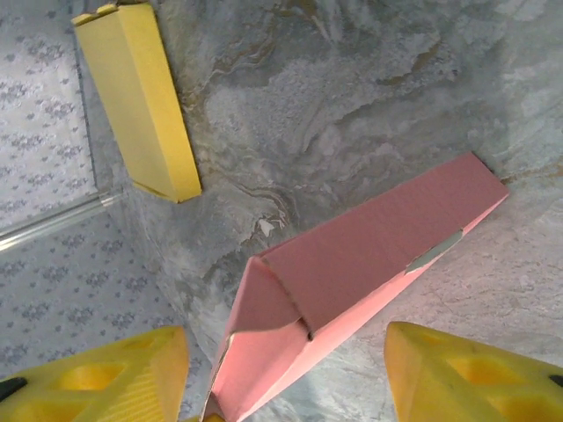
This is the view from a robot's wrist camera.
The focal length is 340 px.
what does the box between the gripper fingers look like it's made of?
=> it looks like it's made of thin cardboard.
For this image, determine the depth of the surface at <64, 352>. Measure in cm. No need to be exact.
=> The surface at <64, 352> lies at roughly 71 centimeters from the camera.
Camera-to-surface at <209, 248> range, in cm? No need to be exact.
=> The distance from the camera to the surface at <209, 248> is 47 centimeters.
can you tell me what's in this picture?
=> two closed boxes, one pink and one yellow, lie on a grey marbled surface next to a floral-patterned area, with yellow gripper fingers at the bottom.
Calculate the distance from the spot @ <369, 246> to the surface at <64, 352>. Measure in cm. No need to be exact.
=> The vector from the spot @ <369, 246> to the surface at <64, 352> has a length of 81 centimeters.
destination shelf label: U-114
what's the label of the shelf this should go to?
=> u-114
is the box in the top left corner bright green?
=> no, the box in the top left is yellow.
